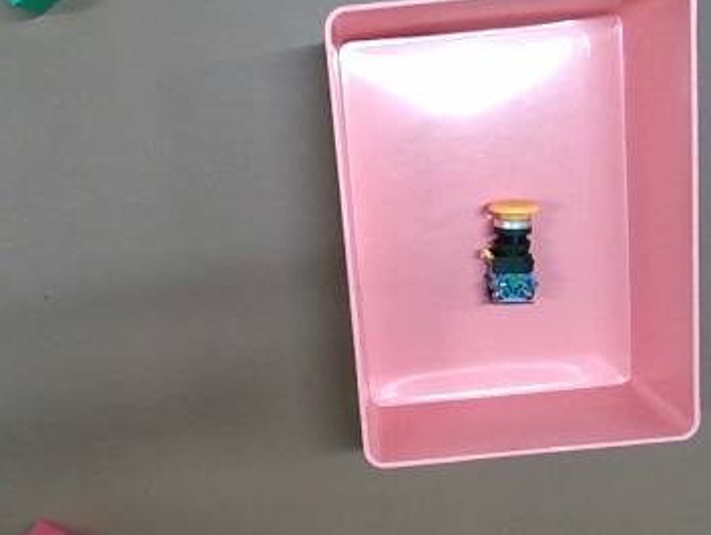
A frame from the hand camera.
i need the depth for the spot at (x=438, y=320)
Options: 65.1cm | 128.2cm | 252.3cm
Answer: 65.1cm
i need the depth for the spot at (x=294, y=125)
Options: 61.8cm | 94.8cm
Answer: 61.8cm
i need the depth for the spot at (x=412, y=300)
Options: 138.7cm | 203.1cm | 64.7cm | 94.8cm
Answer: 64.7cm
